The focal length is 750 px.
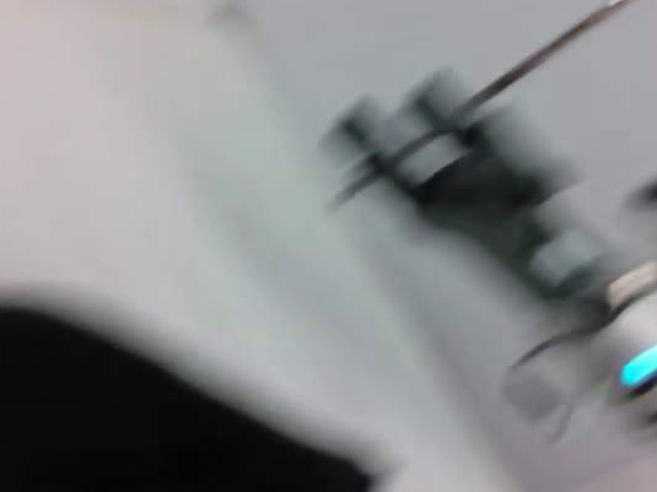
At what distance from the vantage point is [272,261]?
20.65 inches

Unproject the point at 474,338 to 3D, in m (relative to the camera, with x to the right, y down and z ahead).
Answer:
(0.127, 0.080, 0.660)

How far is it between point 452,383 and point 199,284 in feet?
1.039

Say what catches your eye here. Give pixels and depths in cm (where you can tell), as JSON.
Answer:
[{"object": "pale desk", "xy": [106, 155], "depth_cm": 43.5}, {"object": "shirt", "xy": [106, 425]}]

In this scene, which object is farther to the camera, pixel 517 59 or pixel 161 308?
pixel 517 59

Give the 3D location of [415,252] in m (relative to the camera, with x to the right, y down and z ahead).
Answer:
(0.078, 0.005, 0.668)

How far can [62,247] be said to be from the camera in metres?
0.363

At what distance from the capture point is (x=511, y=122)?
596mm

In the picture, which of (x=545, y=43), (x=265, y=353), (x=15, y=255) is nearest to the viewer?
(x=15, y=255)

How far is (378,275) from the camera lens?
66.5 cm

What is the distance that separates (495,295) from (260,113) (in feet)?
0.850

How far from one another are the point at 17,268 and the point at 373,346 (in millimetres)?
314

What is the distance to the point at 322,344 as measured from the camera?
0.517m

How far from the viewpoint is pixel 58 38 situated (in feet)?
1.514

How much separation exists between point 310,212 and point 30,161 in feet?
0.899

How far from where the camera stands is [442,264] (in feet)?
2.166

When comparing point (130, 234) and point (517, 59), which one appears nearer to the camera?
point (130, 234)

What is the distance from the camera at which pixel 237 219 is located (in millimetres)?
520
